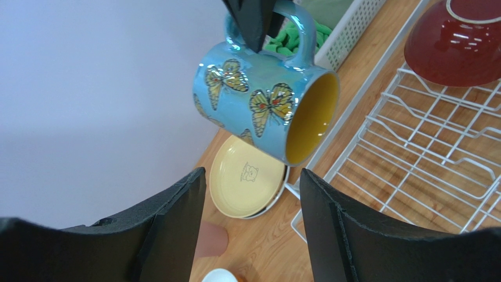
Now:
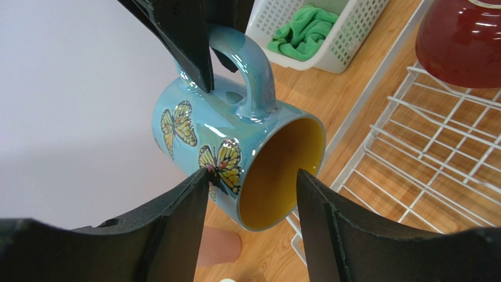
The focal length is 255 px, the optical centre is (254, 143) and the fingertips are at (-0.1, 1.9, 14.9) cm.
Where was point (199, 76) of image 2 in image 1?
[258, 36]
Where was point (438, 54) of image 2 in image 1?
[422, 58]
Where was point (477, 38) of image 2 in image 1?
[453, 46]
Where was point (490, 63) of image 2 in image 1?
[462, 68]
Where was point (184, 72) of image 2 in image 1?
[232, 37]
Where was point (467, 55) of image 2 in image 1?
[445, 60]
